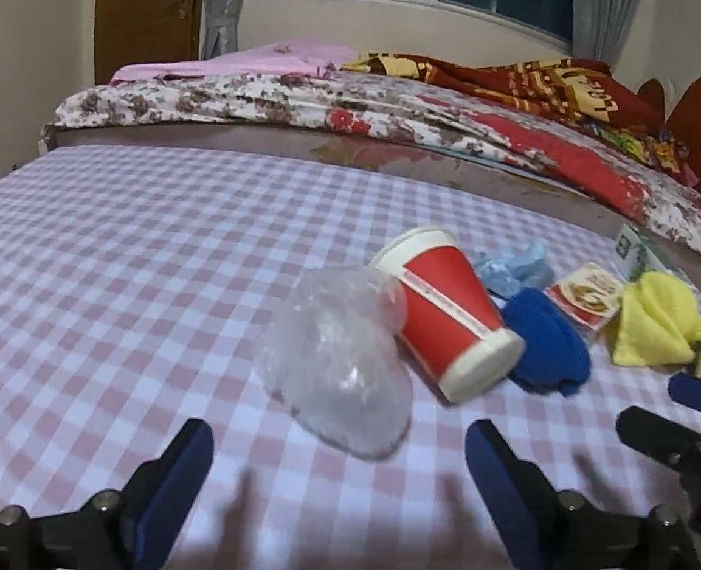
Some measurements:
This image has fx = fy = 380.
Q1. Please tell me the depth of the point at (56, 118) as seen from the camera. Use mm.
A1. 522 mm

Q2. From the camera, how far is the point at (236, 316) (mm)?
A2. 224 mm

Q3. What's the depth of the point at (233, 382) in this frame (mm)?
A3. 182 mm

